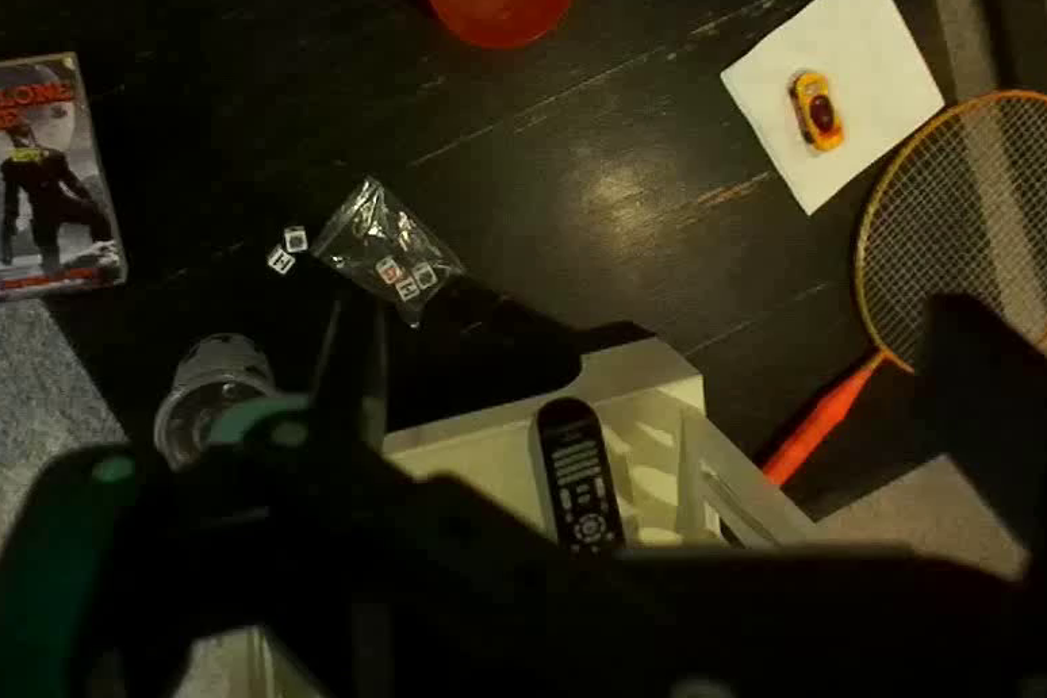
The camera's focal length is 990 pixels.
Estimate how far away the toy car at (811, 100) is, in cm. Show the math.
Real span ≈ 7.6 cm
Edge pixels: (802, 73), (829, 149)
Span in the image = √((829 − 802)² + (149 − 73)²) = 81 px
Distance = focal length × real span ÷ span in the image = 990 × 7.6 ÷ 81 = 92.9 cm
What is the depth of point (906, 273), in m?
0.974
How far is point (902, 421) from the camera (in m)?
1.029
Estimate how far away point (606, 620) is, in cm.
7.8
